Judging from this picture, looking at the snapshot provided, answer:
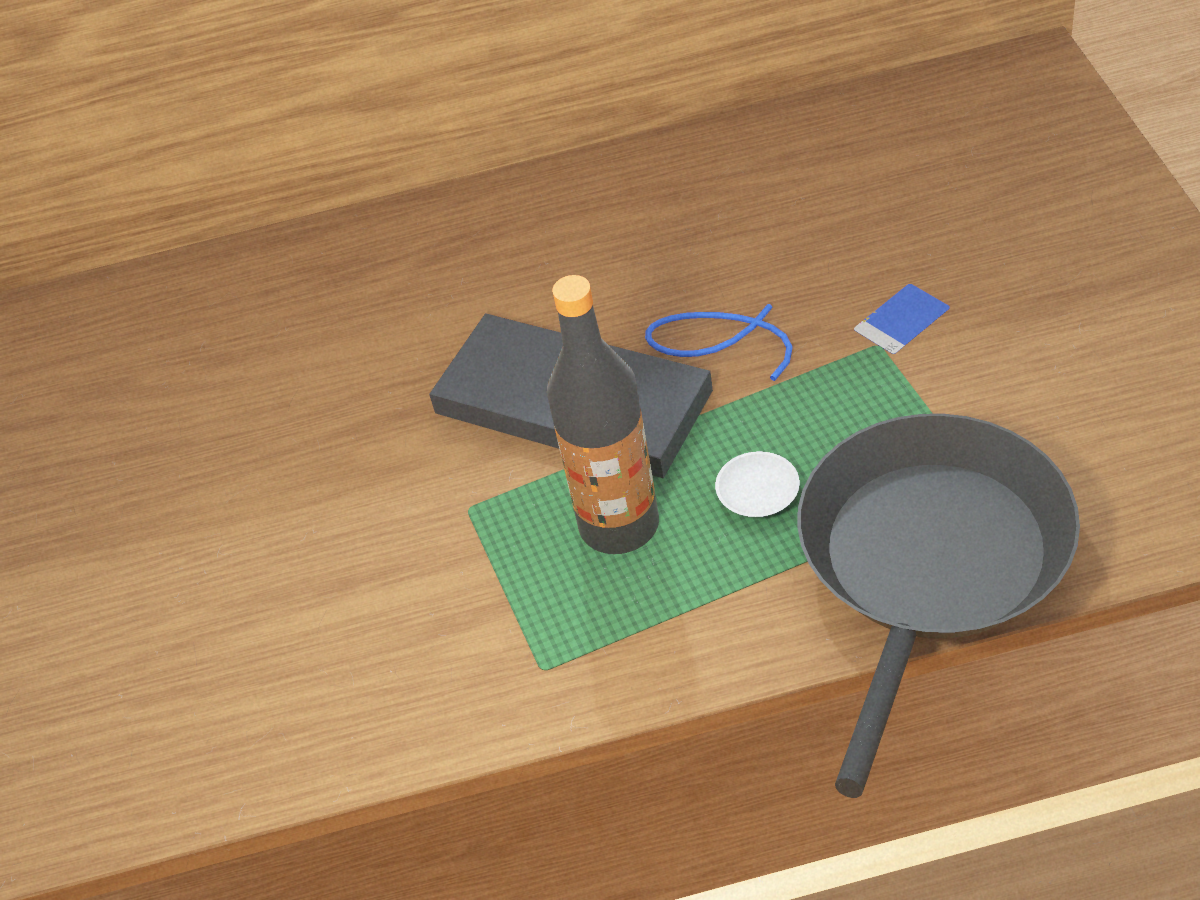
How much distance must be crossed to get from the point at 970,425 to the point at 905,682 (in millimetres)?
658

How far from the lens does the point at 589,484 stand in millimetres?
1421

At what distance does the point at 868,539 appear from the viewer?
1.462 metres

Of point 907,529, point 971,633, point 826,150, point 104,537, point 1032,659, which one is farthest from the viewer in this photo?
point 1032,659

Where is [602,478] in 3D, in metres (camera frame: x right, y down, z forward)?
(0.002, 0.025, 1.412)

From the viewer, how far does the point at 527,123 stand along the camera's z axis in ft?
6.048

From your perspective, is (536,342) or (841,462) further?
(536,342)

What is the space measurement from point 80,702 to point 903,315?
86.9 cm

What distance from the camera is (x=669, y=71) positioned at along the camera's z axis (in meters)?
1.834

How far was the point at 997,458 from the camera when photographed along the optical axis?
1480 mm

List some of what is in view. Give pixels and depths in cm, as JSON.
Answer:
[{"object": "pan", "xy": [932, 541], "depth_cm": 145.1}, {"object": "bottle", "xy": [600, 430], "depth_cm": 136.5}]

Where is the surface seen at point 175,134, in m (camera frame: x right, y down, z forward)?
(-0.455, -0.338, 1.753)

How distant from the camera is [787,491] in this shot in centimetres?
150.7

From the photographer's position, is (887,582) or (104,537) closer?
(887,582)

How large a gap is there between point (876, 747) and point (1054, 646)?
879 millimetres

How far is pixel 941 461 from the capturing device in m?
1.505

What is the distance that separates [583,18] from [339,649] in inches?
29.08

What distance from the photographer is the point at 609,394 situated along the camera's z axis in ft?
4.423
